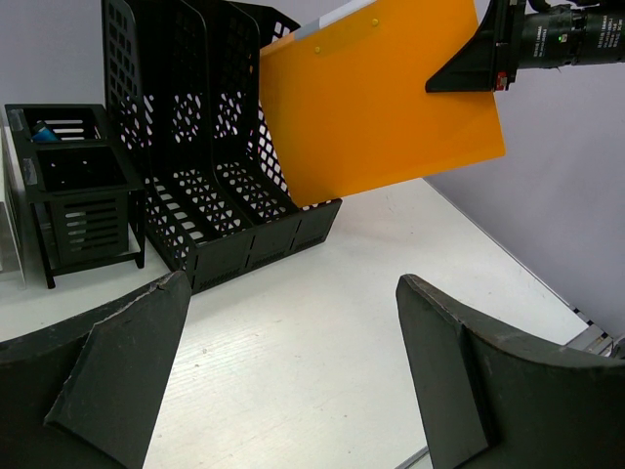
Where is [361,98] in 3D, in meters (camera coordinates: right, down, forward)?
(0.075, -0.186, 0.509)

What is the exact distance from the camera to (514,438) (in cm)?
6.8

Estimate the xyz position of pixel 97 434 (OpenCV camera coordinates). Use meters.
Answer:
(-0.048, 0.045, 0.087)

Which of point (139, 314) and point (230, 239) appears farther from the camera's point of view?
point (230, 239)

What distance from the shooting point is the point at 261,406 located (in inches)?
16.16

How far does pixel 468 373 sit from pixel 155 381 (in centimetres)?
9.1

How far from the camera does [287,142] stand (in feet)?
1.95

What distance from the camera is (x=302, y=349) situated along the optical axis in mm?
478

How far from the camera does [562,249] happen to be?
767 millimetres

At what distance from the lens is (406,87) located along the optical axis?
19.04 inches

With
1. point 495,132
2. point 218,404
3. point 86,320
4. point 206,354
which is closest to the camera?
point 86,320

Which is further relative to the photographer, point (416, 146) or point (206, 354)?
point (416, 146)

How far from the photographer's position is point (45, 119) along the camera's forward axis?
0.48 metres

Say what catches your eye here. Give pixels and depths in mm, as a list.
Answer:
- folder [381, 98]: 500 mm
- rack [214, 157]: 695 mm

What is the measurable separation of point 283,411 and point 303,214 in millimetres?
251

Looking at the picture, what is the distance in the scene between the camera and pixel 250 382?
427 mm

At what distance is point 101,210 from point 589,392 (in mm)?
445

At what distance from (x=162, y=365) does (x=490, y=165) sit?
888 mm
